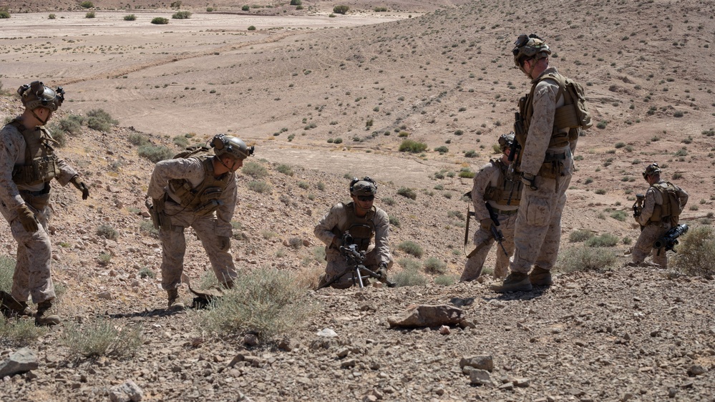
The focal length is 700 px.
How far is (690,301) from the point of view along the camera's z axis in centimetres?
546

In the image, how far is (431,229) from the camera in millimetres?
15945

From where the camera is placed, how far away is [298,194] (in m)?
15.5

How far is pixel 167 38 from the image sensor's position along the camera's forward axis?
2365 inches

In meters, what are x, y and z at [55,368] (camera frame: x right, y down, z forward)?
(-1.95, 1.09, 4.52)

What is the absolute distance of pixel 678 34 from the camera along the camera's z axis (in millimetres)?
43906

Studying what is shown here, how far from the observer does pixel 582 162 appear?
2742 centimetres

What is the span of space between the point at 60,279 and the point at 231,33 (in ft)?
194

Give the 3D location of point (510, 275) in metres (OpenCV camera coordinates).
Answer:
(1.35, 0.65, 6.18)

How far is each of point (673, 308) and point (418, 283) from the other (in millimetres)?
4865

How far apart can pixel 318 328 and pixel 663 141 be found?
28437 millimetres

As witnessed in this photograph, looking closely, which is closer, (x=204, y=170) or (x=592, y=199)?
(x=204, y=170)

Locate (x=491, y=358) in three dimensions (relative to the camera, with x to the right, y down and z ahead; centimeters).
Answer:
(82, 96, 427)

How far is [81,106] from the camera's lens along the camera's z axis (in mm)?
35500

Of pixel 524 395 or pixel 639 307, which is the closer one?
pixel 524 395

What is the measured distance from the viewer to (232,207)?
21.8ft

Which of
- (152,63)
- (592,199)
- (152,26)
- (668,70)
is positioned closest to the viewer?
(592,199)

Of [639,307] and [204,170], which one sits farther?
[204,170]

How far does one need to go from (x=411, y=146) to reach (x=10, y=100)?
17.3 m

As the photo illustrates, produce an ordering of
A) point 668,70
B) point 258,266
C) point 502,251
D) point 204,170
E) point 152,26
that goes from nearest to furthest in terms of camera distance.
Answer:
point 204,170 → point 502,251 → point 258,266 → point 668,70 → point 152,26

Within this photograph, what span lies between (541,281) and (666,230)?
409cm

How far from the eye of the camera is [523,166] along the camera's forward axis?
5.80m

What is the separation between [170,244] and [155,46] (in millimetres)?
53027
